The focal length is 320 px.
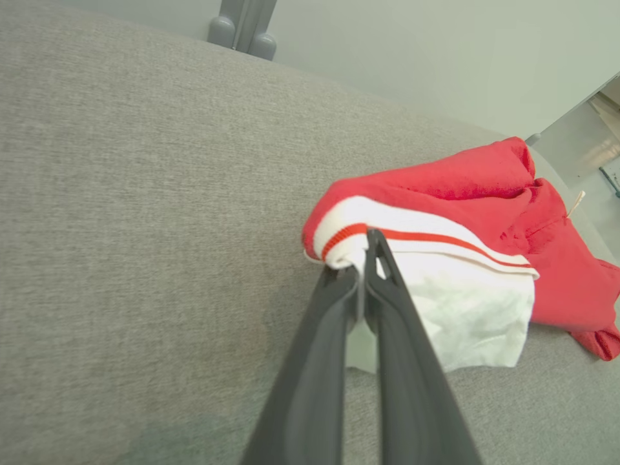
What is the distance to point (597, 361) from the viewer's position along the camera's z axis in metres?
0.279

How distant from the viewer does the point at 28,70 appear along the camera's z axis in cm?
18.7

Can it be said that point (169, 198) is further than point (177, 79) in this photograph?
No

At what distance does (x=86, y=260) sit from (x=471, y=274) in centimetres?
17.1

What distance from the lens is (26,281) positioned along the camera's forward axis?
0.454 feet

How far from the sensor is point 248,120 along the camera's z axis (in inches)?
9.28

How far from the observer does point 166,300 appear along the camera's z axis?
0.508ft

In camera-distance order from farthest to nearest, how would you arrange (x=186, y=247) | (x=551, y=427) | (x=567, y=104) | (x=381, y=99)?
(x=567, y=104)
(x=381, y=99)
(x=551, y=427)
(x=186, y=247)

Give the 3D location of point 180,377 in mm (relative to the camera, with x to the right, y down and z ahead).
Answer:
(-55, 62, 143)

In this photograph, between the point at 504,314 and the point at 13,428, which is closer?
the point at 13,428

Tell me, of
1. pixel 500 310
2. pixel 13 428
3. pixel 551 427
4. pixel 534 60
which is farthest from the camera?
pixel 534 60

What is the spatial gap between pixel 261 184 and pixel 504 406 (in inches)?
8.84

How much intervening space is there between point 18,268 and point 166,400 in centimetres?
8.1

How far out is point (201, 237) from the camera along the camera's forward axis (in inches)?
6.91

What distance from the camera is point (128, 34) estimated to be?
0.798 feet

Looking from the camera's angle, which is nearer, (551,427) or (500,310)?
(500,310)

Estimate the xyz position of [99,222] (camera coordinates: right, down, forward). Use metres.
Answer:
(-0.099, -0.005, 0.160)

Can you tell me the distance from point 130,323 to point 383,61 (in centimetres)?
66.5

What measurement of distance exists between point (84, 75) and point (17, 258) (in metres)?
0.121

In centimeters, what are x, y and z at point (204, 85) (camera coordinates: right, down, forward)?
(-7.7, -10.8, 23.8)

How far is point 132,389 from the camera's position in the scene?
135mm

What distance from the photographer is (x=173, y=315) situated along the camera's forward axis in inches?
6.03

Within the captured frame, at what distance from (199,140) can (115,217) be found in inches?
2.83
